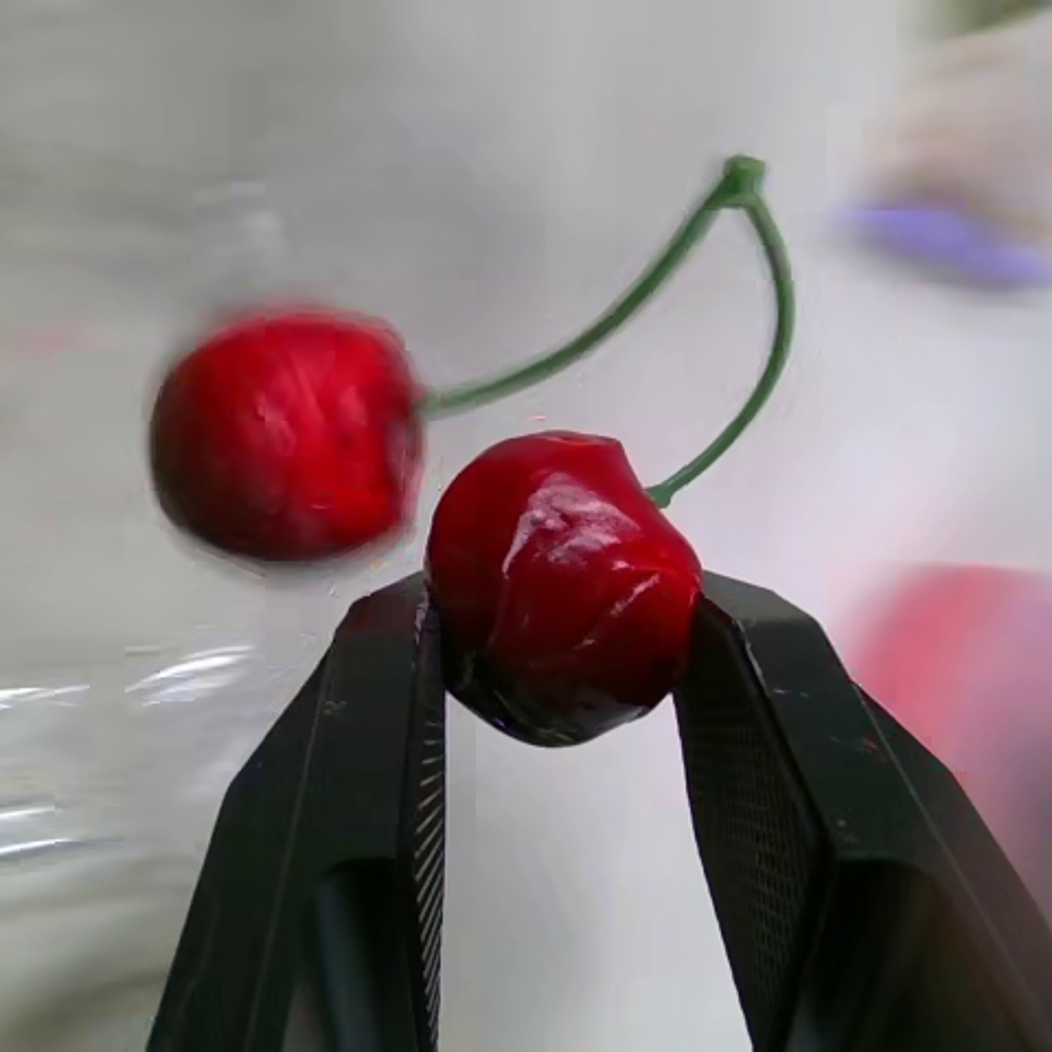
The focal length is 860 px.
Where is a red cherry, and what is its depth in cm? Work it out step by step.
Location: (559, 575)
Endpoints: (536, 434), (595, 735)
Size in pixels = √((595 − 536)² + (735 − 434)²) = 307 px
True size ≈ 3.2 cm
Distance = focal length × true size / size in pixels = 860 × 3.2 / 307 = 9.0 cm
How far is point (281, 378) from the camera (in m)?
0.09
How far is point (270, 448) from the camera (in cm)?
8.8
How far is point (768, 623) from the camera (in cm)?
7.6
